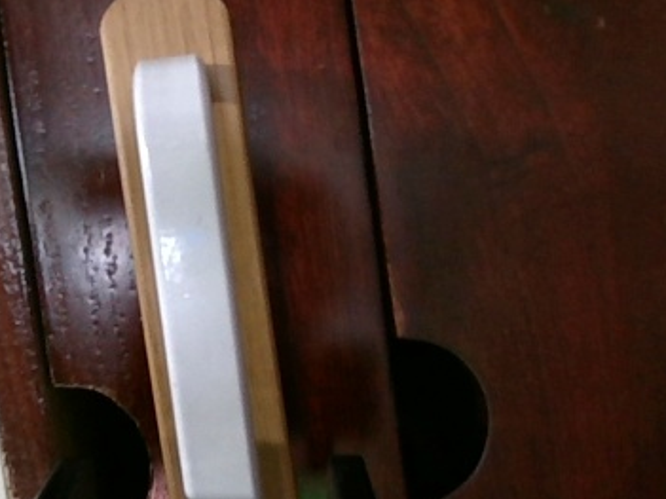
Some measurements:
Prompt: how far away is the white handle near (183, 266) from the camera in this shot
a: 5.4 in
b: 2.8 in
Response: a: 5.4 in

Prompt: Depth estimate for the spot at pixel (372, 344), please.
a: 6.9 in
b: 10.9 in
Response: a: 6.9 in

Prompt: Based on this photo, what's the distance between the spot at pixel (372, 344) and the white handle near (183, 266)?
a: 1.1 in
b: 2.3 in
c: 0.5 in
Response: b: 2.3 in

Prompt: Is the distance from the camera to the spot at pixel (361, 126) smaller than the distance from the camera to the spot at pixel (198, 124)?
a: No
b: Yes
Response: a: No

